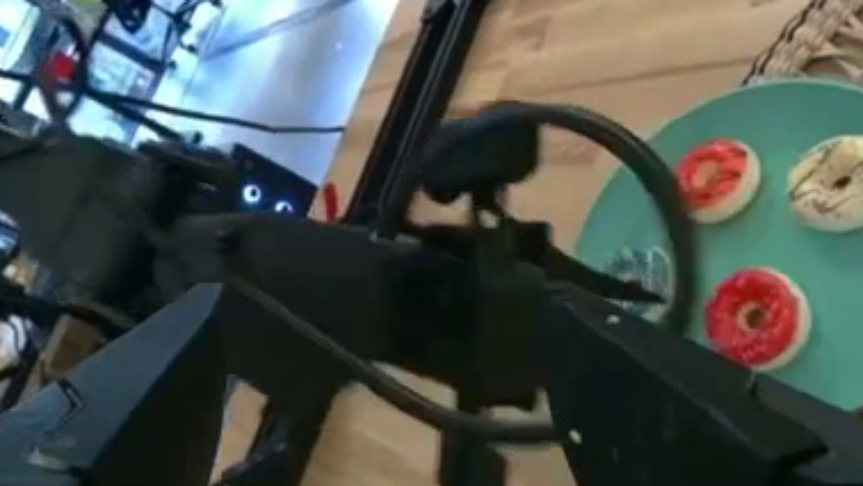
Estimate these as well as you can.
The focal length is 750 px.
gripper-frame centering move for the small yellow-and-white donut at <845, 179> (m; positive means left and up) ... [-0.24, -0.06]
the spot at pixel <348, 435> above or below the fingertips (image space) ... below
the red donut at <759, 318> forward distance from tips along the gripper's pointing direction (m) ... 0.22
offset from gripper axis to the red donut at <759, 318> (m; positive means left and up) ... [-0.20, -0.12]
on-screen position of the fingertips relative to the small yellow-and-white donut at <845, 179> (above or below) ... below
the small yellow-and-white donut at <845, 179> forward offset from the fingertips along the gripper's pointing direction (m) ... 0.24
